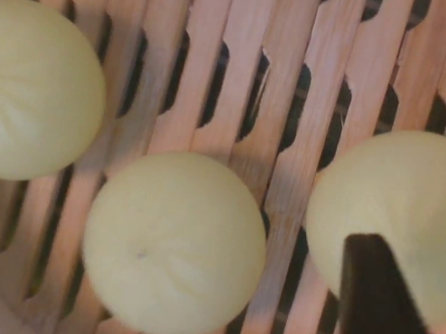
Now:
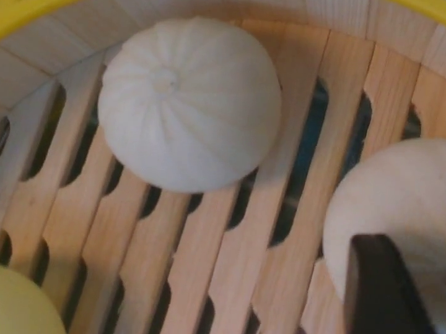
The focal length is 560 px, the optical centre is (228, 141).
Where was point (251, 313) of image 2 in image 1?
[262, 53]
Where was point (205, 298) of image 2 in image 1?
[221, 42]
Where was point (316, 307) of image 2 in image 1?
[319, 44]
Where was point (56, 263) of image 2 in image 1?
[83, 17]
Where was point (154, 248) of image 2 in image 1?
[172, 0]
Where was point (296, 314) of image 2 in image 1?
[301, 52]
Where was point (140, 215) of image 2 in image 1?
out of view
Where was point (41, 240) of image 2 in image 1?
out of view
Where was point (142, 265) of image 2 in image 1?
[162, 16]
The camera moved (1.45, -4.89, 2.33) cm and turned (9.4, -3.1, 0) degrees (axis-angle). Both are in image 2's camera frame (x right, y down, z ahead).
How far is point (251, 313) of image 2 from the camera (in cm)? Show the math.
Match in image 1: (262, 53)
Lens distortion: small
With the camera's turn undone = (262, 53) rotated by (-9.4, 3.1, 0) degrees = (292, 145)
Disparity in y = 145 − 313 = -168 px
Pixels from centre = 145 − 141 = 4 px
Depth = (focal length × move down − pixels from centre × move ahead) ÷ disparity = (560 × (-4.89) − 4 × 2.33) ÷ (-168) = (-2738.4 − 9.32) ÷ (-168) = -2747.72 ÷ (-168) = 16.4 cm
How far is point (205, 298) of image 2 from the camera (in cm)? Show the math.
Match in image 1: (221, 42)
Lens distortion: small
With the camera's turn undone = (221, 42) rotated by (-9.4, 3.1, 0) degrees = (251, 135)
Disparity in y = 135 − 298 = -163 px
Pixels from centre = 135 − 141 = -6 px
Depth = (focal length × move down − pixels from centre × move ahead) ÷ disparity = (560 × (-4.89) − (-6) × 2.33) ÷ (-163) = (-2738.4 − (-13.98)) ÷ (-163) = -2724.42 ÷ (-163) = 16.7 cm
